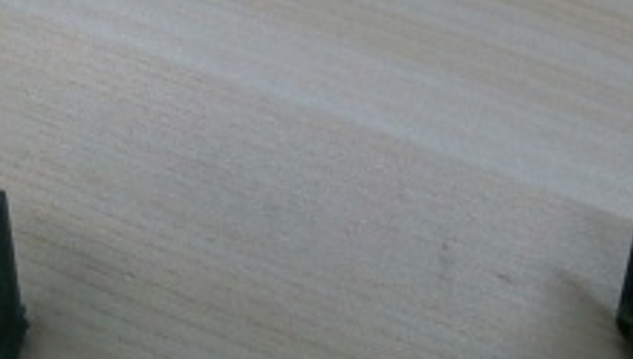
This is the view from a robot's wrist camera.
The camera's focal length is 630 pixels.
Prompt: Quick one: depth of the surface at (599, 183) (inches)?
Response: 4.4

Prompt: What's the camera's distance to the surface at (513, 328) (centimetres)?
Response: 10.0

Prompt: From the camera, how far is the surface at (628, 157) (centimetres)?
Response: 11.6

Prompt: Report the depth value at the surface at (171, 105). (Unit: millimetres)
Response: 113

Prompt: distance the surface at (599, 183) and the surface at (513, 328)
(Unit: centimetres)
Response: 3.2

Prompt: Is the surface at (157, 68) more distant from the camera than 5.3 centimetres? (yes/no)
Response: Yes

